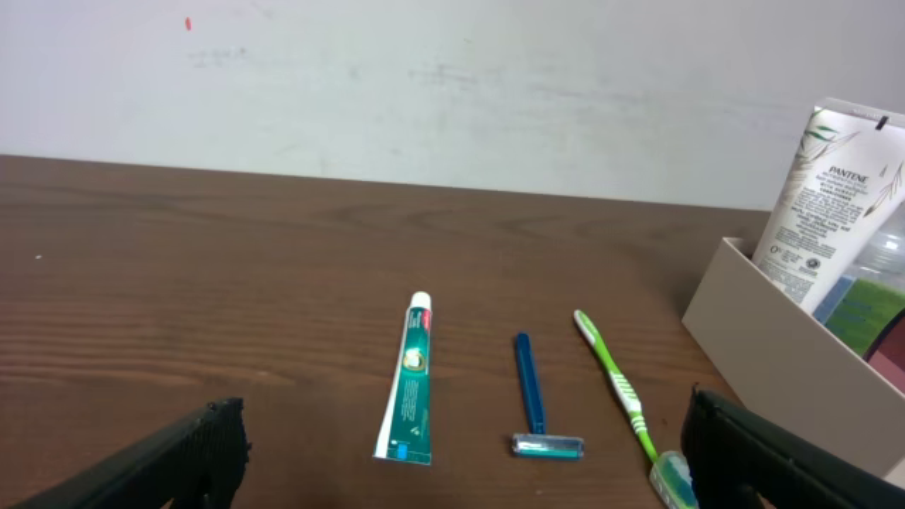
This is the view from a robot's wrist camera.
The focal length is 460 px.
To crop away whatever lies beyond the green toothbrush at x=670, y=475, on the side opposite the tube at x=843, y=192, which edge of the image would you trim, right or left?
left

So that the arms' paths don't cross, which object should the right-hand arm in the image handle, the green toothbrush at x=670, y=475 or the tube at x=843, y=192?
the tube

